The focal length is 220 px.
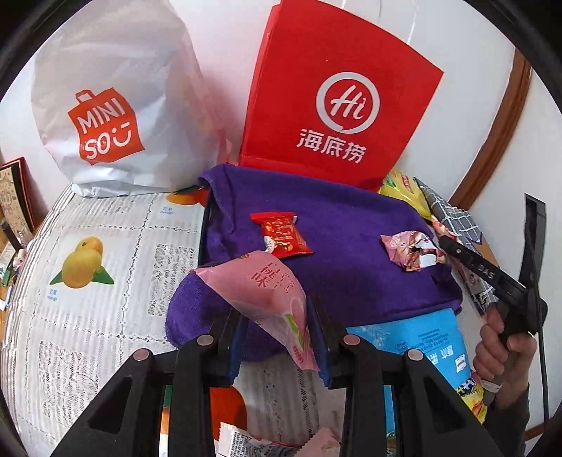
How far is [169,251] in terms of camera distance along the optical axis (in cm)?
19.8

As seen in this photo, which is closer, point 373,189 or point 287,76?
point 287,76

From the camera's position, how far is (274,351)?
150 millimetres

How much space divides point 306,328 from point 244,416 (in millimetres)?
101

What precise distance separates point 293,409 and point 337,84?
0.325 meters

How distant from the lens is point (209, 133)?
0.232 meters

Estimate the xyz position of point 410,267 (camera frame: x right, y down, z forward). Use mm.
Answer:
(169, 30, 236)

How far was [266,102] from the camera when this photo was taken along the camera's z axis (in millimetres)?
208

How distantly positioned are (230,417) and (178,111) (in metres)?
0.273

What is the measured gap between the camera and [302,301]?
0.330 ft

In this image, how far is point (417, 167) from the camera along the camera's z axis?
1.437 feet

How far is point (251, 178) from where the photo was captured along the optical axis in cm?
26.8

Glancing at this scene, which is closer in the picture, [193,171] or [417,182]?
[193,171]

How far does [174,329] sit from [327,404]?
5.02 inches

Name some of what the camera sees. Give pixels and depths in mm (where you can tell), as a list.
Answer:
- red paper bag [337,98]: 207 mm
- purple cloth [351,225]: 297 mm
- white Miniso bag [105,105]
- pink peach-flavour snack packet [260,292]: 89 mm
- blue packet [422,338]: 133 mm
- fruit-print tablecloth [88,264]

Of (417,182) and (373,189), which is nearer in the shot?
(373,189)

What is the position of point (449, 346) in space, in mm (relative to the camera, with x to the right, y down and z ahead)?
(155, 93, 132)

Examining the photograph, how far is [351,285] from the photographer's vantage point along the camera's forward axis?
0.228 metres
